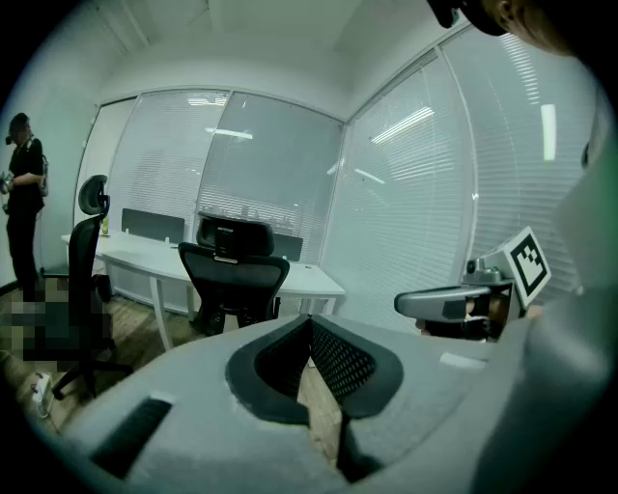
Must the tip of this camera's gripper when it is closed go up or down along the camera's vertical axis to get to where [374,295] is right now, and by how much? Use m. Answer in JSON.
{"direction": "down", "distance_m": 0.228}

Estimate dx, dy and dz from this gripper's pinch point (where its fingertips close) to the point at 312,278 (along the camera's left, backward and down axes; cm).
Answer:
(-1.7, -97.2, 19.5)

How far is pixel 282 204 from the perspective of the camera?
1325 mm

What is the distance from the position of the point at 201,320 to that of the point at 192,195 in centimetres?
105.8

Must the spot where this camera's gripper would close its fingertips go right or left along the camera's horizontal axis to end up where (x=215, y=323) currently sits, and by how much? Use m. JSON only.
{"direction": "left", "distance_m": 0.549}

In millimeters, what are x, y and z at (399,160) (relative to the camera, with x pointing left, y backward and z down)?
(-513, -682, -485)

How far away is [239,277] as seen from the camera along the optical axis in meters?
0.628

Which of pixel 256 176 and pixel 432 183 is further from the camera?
pixel 256 176

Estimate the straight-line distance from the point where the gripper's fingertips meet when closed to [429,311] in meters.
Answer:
0.114

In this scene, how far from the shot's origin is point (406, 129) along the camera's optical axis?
623mm

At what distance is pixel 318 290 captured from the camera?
34.73 inches

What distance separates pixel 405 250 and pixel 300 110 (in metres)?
1.637

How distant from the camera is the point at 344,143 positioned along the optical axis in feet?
4.350

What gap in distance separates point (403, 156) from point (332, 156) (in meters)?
0.884

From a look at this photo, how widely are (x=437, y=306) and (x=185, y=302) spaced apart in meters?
1.859

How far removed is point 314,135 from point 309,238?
1076 millimetres

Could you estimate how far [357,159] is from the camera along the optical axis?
1.073m

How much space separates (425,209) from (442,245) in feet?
0.592

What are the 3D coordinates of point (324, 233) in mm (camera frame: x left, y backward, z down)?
(-163, -1485, -130)

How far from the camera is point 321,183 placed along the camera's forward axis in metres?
1.394

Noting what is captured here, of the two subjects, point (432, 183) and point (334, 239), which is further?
point (334, 239)

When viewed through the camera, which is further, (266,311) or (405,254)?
(266,311)

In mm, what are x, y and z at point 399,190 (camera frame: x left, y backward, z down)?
(-483, -681, -296)

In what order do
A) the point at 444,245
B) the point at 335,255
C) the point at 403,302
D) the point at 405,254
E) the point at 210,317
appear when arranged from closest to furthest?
the point at 403,302 < the point at 444,245 < the point at 405,254 < the point at 210,317 < the point at 335,255

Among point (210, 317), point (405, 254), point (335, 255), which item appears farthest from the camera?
point (335, 255)

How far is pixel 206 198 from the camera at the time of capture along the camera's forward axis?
1.120m

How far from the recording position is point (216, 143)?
3.441 feet
